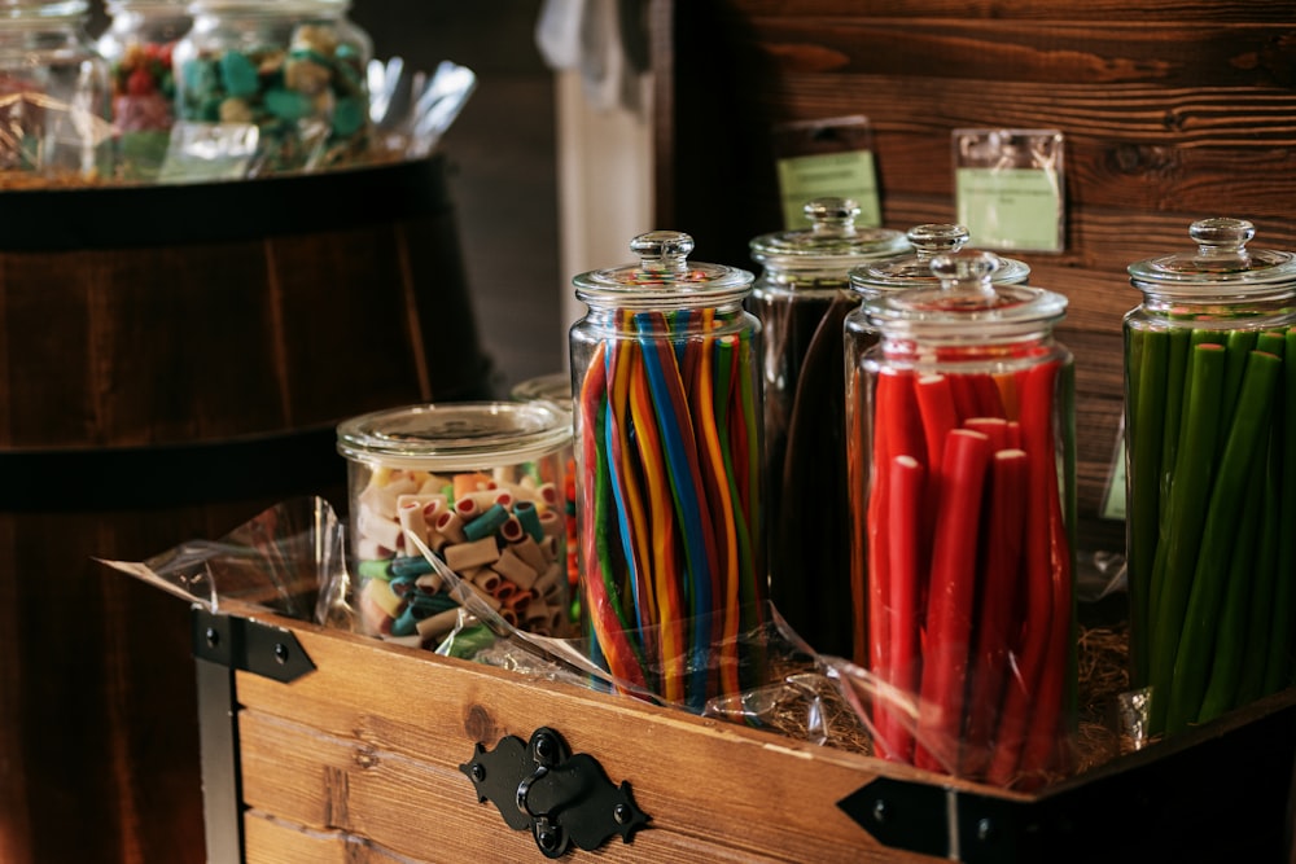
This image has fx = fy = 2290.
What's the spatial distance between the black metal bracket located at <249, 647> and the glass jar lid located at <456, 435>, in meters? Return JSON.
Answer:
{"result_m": 0.17}
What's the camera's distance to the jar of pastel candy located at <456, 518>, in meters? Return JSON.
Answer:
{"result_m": 1.30}
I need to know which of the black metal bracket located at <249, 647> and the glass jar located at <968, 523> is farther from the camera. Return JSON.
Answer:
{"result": "black metal bracket"}
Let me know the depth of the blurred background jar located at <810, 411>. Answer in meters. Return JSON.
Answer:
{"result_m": 1.30}
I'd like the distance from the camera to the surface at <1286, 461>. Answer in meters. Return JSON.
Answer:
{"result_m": 1.17}
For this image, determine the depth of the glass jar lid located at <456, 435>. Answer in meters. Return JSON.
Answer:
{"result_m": 1.37}
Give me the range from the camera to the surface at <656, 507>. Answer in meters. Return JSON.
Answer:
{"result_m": 1.20}
